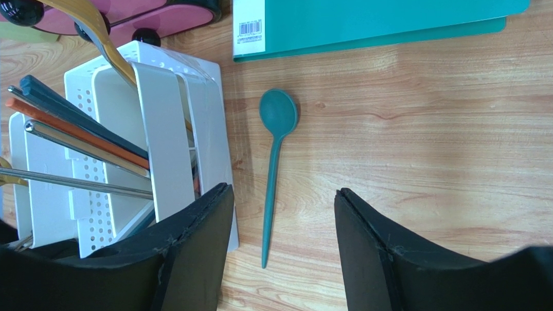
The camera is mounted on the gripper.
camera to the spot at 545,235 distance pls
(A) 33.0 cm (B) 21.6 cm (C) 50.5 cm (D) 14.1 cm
B
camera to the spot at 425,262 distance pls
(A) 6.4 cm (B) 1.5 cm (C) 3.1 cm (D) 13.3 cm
A
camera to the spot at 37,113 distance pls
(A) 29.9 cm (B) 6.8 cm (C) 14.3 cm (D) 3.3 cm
C
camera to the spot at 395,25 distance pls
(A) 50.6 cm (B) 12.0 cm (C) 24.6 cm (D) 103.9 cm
C
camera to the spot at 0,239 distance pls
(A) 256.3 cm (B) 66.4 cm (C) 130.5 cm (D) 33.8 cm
D
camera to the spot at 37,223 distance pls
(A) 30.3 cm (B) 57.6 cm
A
